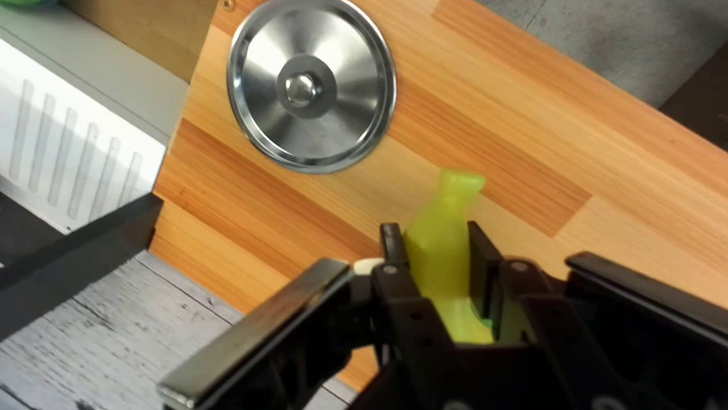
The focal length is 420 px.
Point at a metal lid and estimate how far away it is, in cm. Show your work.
Pixel: (309, 64)
Endpoints: (227, 86), (394, 86)
Size in pixels = 394 − 227 = 167 px
True size ≈ 9.8 cm
Depth = focal length × true size ÷ size in pixels = 420 × 9.8 ÷ 167 = 24.6 cm
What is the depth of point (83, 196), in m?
0.310
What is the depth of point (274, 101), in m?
0.242
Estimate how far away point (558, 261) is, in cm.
23.3
